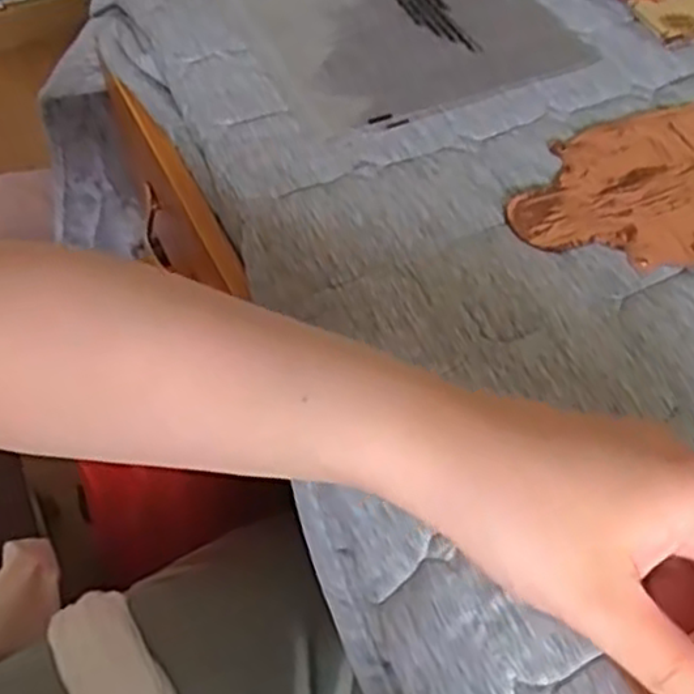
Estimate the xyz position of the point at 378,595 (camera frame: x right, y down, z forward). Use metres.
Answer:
(0.015, 0.108, 0.388)

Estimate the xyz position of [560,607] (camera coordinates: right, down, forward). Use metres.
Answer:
(0.067, 0.080, 0.270)

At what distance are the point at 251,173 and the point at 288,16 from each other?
15.1 centimetres

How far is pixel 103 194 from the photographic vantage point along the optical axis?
0.73 meters

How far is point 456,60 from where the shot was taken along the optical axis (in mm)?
521

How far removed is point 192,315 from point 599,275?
0.21 metres

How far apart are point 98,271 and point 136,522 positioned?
0.39m

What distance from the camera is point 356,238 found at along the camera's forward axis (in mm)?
427

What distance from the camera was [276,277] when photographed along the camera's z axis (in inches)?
17.03

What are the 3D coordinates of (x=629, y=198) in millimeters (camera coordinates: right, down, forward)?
(155, -81, 445)

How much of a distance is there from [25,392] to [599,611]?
22.9 centimetres

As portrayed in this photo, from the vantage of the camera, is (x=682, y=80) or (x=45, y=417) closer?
(x=45, y=417)

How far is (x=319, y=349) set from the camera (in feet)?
1.00

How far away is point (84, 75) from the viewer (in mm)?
616

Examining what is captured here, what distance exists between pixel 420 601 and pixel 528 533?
0.343 feet

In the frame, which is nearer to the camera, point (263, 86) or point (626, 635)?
point (626, 635)

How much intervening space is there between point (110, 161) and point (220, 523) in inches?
11.92

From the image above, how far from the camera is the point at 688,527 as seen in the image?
265mm

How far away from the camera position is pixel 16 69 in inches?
63.09

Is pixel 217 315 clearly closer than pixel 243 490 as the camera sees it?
Yes

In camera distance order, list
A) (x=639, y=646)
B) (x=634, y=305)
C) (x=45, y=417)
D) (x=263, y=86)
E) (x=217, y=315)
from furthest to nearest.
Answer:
(x=263, y=86)
(x=634, y=305)
(x=45, y=417)
(x=217, y=315)
(x=639, y=646)

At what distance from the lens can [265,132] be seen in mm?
475

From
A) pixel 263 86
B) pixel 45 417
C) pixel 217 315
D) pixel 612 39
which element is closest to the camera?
pixel 217 315
